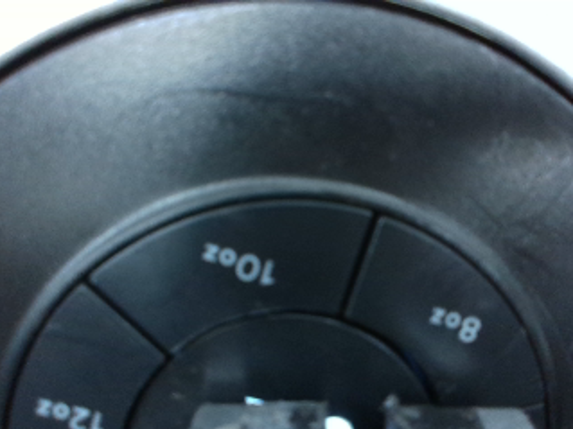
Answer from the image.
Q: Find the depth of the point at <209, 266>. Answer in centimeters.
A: Roughly 6.1 cm.
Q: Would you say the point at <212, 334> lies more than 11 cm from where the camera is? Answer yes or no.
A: No.
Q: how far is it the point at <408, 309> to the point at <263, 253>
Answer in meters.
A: It comes to 0.018 m.
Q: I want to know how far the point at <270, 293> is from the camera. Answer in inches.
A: 2.5 in from the camera.
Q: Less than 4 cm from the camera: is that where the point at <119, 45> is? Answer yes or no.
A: No.
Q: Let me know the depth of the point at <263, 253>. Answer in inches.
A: Its depth is about 2.4 in.
